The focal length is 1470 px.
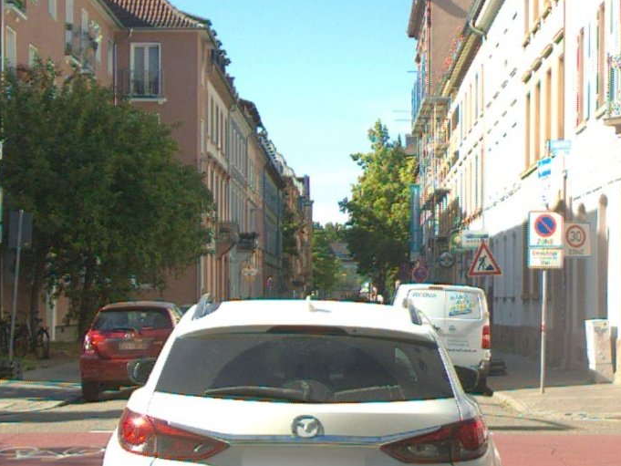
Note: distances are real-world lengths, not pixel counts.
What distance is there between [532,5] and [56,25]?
58.3 feet

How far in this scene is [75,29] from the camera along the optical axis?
52.5 m

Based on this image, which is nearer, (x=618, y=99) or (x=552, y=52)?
(x=618, y=99)

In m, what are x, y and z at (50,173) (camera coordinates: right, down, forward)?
(-6.11, -1.31, 35.45)

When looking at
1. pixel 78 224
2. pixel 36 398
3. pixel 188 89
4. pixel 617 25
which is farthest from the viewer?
pixel 188 89

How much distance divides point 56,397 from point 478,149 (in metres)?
35.9

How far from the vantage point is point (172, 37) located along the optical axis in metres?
63.1

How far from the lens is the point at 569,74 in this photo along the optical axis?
33.0 metres

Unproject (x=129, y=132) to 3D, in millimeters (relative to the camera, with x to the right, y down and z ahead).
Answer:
(-4804, -2529, 39767)

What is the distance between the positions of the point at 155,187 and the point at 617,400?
17.1 m

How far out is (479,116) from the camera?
188 feet

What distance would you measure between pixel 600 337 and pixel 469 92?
35276 millimetres

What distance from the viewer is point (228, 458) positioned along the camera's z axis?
5.93 m

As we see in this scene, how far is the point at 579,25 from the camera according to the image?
32.4m

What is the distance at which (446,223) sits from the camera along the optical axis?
75919 millimetres

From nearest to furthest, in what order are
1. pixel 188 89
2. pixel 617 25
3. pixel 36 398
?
pixel 36 398, pixel 617 25, pixel 188 89

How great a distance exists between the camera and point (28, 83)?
3852 cm

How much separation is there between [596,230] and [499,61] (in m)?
21.6

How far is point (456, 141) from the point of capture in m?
70.0

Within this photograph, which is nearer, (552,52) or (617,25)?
(617,25)

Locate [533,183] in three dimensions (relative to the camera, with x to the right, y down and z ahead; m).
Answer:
(6.14, -1.29, 40.44)

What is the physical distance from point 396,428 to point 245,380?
0.76 metres
